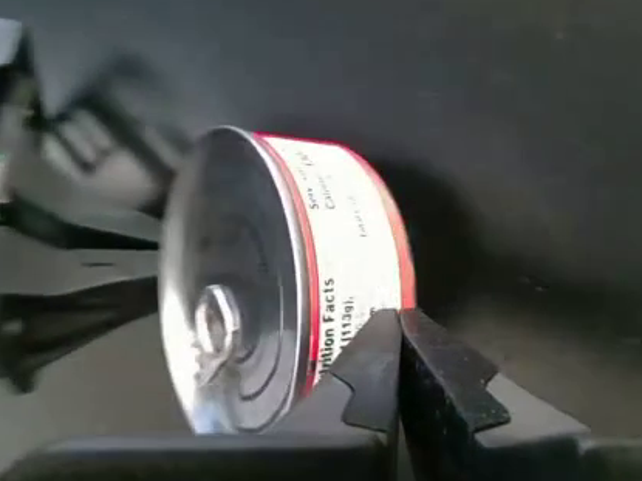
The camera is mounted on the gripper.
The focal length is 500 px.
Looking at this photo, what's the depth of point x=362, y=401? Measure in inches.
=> The camera is 2.6 in from point x=362, y=401.
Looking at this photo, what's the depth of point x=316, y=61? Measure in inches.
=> The camera is 6.7 in from point x=316, y=61.
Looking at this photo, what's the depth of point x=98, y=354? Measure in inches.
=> The camera is 9.4 in from point x=98, y=354.
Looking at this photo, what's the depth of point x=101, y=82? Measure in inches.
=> The camera is 8.7 in from point x=101, y=82.
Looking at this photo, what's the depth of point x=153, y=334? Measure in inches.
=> The camera is 8.6 in from point x=153, y=334.
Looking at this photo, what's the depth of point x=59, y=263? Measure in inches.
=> The camera is 5.9 in from point x=59, y=263.
